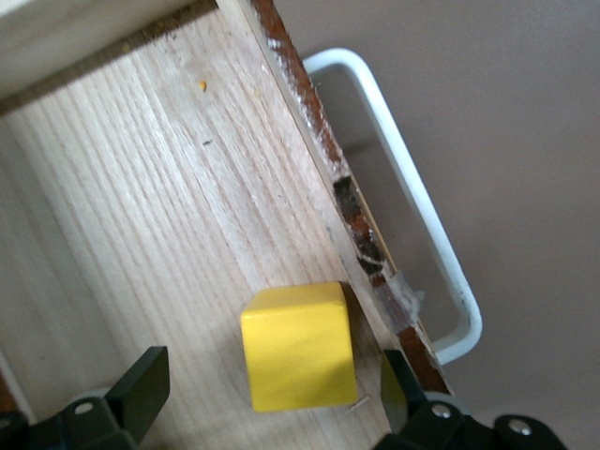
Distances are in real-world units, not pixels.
<question>Give an estimate of the distance between the spot at pixel (232,320) and the spot at pixel (291,413). No need to be exact. Reply in plain English.</question>
<answer>~7 cm</answer>
<question>What's the depth to the spot at pixel (84,181)? No need to be exact. Reply in plain English.</question>
<answer>Roughly 21 cm from the viewpoint.</answer>
<question>Give me the direct distance from the spot at pixel (95,385) to the spot at pixel (395,85). No need to be exact. Reply in plain English.</question>
<answer>Just about 31 cm.</answer>
<question>Which one is more distant from the lens: the spot at pixel (332,296) or the spot at pixel (95,385)? Reply in plain English.</question>
<answer>My answer is the spot at pixel (95,385).</answer>
<question>In this image, is the spot at pixel (22,157) over 10 cm away from the camera? Return a boolean.</question>
<answer>True</answer>
